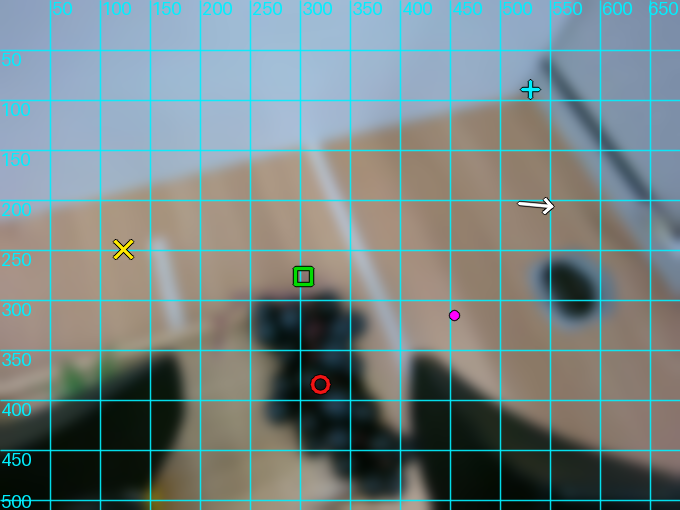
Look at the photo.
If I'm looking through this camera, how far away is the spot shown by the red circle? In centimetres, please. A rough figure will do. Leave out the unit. 27
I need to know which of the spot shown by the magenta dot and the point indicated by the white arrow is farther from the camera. point indicated by the white arrow
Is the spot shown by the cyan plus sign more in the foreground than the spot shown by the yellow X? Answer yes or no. no
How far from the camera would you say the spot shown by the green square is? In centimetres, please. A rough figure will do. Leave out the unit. 31
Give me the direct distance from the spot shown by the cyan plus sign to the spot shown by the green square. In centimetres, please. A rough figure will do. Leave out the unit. 36
